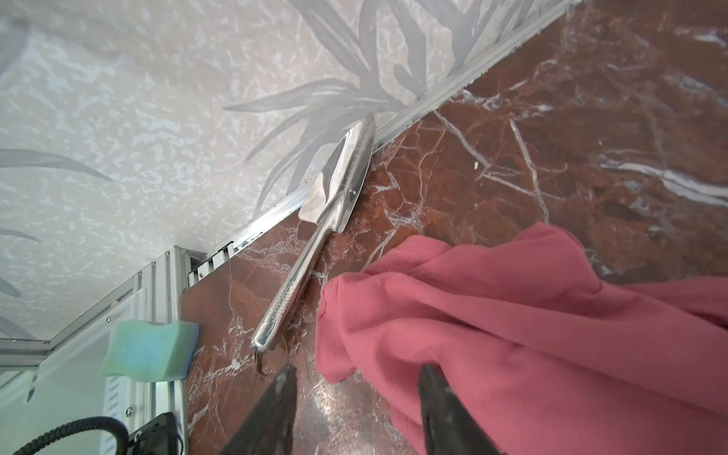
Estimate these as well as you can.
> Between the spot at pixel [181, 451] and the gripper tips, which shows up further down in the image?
the spot at pixel [181, 451]
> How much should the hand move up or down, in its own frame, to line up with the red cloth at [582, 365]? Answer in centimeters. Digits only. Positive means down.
5.1
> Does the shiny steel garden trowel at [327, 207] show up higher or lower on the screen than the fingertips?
higher
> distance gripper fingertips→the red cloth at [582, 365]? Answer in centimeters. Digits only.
15.3
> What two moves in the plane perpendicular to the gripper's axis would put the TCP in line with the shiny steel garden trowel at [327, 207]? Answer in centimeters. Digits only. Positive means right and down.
(-3.1, 3.1)
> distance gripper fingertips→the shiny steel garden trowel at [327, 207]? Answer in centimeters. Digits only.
23.2
